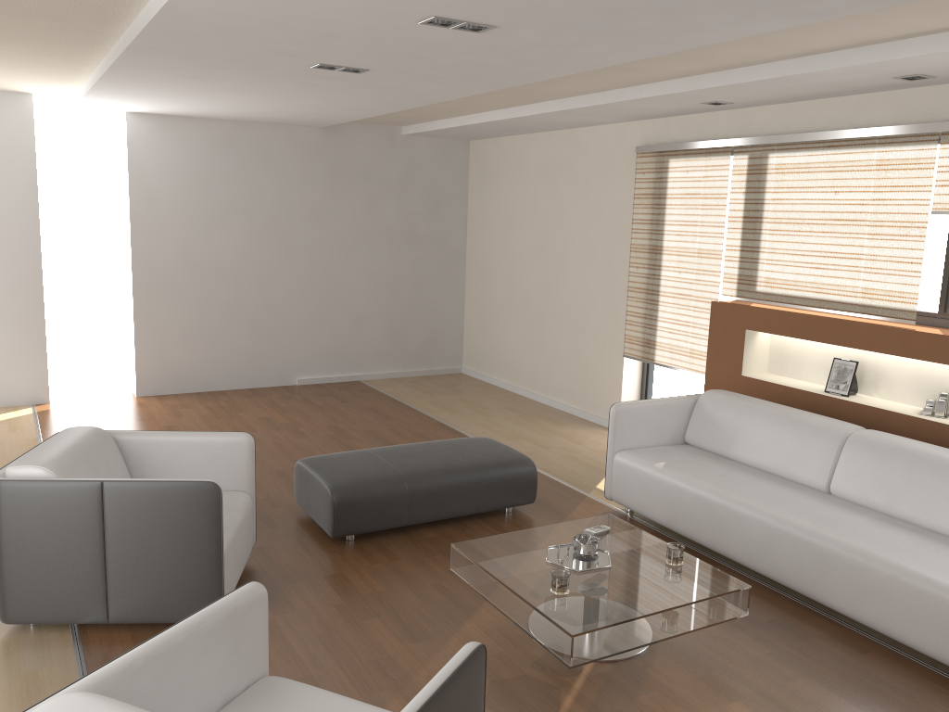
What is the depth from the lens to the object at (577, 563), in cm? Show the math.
Opposite edges: (546, 552), (611, 565)
Actual size across the view ≈ 28.2 cm
Size in pixels = sqrt((611 - 546)^2 + (565 - 552)^2) = 66 px
Focal length ≈ 820 px
Distance = focal length * actual size / size in pixels = 820 * 28.2 / 66 = 350.4 cm
